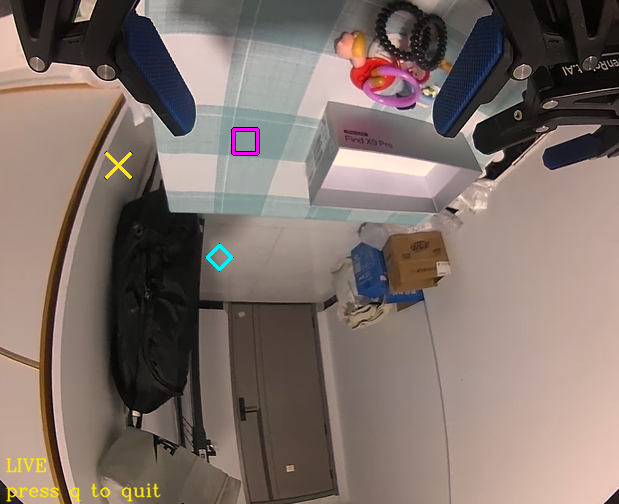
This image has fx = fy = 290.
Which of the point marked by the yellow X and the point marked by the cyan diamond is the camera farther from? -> point marked by the cyan diamond
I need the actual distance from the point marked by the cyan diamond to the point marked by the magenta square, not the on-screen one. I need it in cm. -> 139.5
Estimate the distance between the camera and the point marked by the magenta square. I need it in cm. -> 28.4
